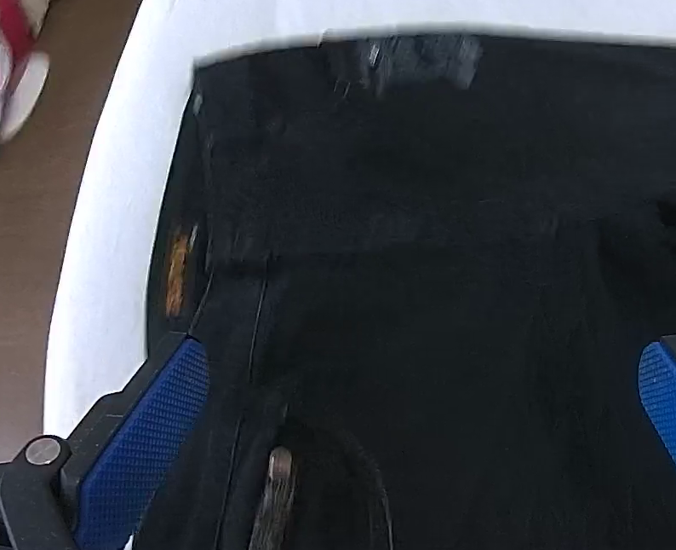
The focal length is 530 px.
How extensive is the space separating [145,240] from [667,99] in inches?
19.85

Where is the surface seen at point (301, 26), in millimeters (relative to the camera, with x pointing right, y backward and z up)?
(-45, -523, 259)

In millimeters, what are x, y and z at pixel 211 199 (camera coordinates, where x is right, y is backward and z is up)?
(-95, -391, 54)

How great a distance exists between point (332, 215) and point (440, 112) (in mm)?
140

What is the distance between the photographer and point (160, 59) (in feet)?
1.656

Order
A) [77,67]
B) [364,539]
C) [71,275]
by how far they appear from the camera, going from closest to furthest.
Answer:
[364,539] → [71,275] → [77,67]

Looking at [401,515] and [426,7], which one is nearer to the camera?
[401,515]

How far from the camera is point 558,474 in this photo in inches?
11.39

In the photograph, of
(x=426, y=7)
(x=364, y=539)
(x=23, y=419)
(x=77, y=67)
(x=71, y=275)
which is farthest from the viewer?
(x=77, y=67)

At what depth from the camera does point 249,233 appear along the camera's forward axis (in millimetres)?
375

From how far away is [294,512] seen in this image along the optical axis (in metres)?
0.286

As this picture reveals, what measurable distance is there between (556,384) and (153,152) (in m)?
0.369

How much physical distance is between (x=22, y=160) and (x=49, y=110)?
0.171 m

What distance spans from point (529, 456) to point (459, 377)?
6.6cm

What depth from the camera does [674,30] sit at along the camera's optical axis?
0.527 metres

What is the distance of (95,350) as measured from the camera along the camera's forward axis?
35.5 centimetres

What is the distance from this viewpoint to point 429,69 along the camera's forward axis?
454 mm

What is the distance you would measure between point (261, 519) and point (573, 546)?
181 millimetres

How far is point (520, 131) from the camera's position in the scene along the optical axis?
1.370 ft

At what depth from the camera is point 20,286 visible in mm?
1016

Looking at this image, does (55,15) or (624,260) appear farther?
(55,15)

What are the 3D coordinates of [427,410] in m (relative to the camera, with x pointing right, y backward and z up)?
(0.051, -0.311, -0.082)
